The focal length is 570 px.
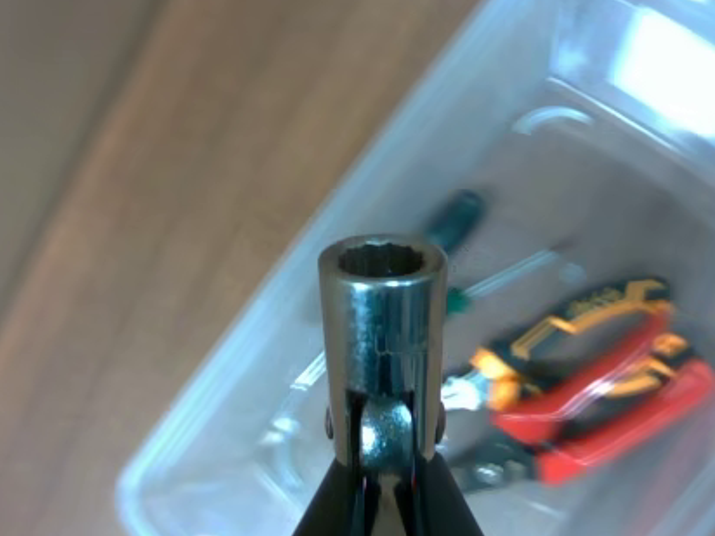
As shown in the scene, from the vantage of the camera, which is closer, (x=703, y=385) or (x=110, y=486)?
(x=703, y=385)

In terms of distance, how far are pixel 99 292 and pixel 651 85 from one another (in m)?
0.368

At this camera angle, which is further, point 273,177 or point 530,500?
point 273,177

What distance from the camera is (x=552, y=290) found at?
303mm

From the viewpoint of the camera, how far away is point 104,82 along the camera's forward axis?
1.311 ft

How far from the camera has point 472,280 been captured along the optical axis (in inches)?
12.53

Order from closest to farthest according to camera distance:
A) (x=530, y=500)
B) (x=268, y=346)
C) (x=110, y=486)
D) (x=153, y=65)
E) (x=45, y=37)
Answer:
1. (x=268, y=346)
2. (x=530, y=500)
3. (x=45, y=37)
4. (x=110, y=486)
5. (x=153, y=65)

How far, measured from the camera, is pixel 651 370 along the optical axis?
0.272 metres

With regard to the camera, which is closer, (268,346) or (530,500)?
(268,346)

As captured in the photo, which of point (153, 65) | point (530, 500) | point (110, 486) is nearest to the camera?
point (530, 500)

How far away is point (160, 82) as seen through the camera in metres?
0.410

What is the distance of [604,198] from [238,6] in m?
0.276

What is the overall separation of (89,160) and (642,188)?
36.8 cm

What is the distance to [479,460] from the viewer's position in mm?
299

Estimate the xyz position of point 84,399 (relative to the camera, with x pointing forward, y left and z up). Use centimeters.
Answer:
(39.4, 18.7, -9.1)

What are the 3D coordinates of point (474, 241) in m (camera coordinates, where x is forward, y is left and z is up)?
(0.321, -0.068, 0.015)

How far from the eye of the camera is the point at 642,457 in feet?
0.911

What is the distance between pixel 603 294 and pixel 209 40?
1.014 ft

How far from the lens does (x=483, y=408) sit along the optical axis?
301mm

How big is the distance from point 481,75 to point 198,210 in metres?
0.216

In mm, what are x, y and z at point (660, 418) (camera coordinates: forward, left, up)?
(262, -147, -73)

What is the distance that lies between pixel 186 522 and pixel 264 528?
0.211ft

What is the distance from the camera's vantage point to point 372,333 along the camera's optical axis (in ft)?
0.238
